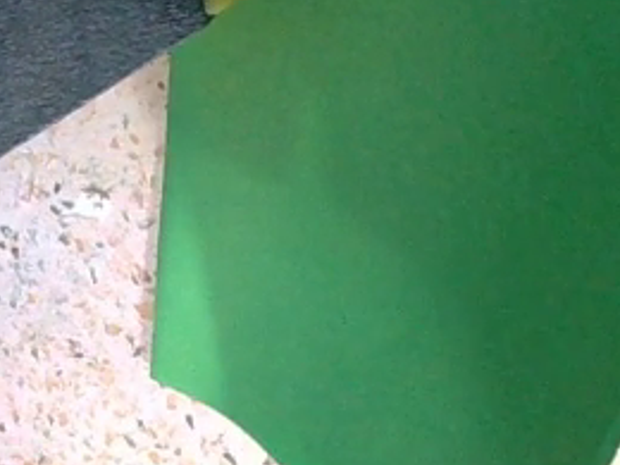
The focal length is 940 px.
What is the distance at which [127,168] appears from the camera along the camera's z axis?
6.45 inches

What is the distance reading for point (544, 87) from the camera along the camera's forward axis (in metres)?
0.12

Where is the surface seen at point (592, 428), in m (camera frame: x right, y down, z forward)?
(0.037, 0.026, 0.124)

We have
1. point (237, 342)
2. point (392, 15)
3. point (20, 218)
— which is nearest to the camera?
point (392, 15)

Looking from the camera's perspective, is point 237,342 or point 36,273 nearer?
point 237,342

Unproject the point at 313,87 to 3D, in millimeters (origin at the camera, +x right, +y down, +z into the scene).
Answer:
(0, -21, 136)

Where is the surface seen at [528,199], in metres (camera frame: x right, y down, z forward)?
(0.028, -0.004, 0.121)

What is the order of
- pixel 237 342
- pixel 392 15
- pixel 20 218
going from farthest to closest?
pixel 20 218, pixel 237 342, pixel 392 15

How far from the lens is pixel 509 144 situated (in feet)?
0.40

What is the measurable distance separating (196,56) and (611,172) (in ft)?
0.22

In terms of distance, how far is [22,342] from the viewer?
0.19 m

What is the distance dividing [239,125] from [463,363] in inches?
1.96

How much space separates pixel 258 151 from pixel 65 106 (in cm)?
4.9

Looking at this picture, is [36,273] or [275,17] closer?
[275,17]

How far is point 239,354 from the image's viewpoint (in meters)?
0.16

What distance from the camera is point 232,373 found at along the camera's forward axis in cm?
15.9

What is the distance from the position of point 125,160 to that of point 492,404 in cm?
7.6

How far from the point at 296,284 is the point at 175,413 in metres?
0.04

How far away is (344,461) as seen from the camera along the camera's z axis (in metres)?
0.15

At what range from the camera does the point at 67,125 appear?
0.17 metres

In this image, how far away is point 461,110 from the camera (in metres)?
0.12

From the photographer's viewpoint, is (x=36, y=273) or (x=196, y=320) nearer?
(x=196, y=320)

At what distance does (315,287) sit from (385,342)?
0.01 m
